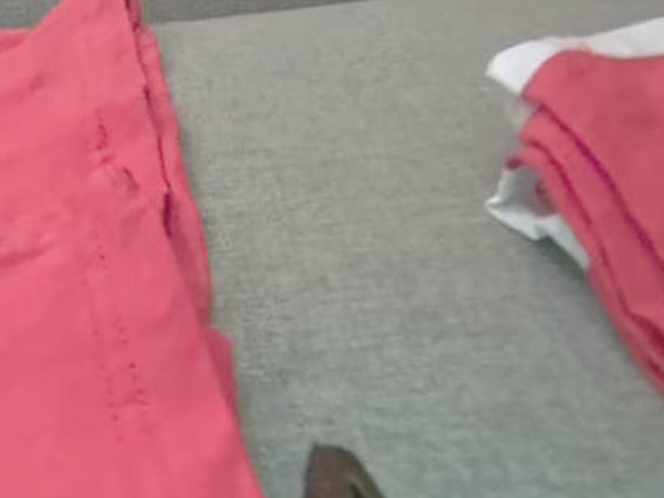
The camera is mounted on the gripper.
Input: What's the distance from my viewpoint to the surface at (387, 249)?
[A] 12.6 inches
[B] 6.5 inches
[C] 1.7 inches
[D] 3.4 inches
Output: [B] 6.5 inches
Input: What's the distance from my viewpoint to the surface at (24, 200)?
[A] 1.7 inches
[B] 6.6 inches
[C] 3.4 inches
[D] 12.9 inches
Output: [B] 6.6 inches
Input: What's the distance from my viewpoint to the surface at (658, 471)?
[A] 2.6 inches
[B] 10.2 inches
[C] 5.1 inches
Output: [C] 5.1 inches
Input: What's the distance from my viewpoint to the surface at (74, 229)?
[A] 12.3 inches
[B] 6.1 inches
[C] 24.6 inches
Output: [B] 6.1 inches
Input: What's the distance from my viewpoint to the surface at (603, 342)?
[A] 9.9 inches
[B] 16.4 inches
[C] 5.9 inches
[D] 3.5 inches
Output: [C] 5.9 inches
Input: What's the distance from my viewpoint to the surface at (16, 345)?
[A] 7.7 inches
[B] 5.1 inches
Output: [B] 5.1 inches
